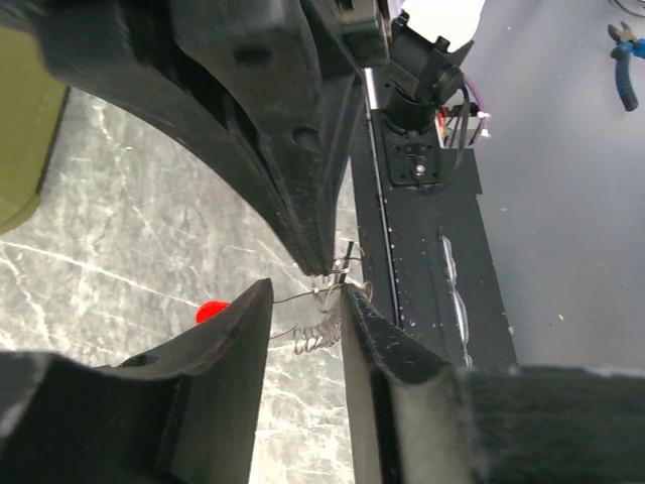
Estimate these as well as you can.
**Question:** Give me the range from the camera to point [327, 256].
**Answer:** 0.154 m

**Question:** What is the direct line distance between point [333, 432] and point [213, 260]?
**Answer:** 0.222 m

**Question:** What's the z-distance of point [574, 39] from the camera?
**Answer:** 0.583 m

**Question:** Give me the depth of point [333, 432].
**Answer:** 0.389 m

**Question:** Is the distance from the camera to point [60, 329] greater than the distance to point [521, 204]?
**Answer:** no

